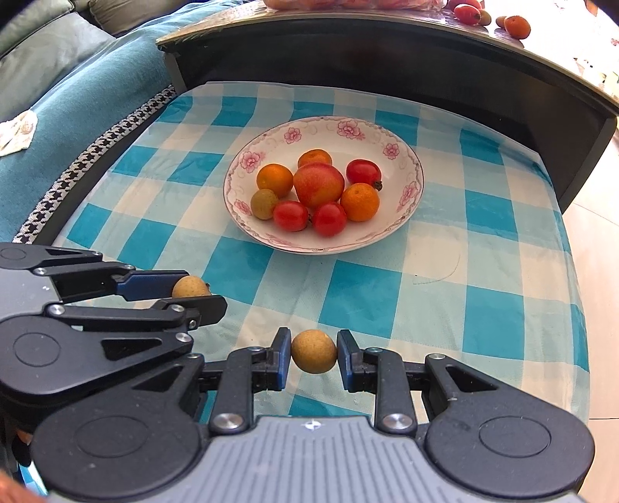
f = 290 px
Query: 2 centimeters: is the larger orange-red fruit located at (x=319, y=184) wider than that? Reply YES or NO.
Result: YES
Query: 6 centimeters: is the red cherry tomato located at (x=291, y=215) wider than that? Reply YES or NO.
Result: NO
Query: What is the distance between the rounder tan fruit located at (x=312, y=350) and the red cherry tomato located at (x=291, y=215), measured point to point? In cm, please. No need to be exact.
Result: 13
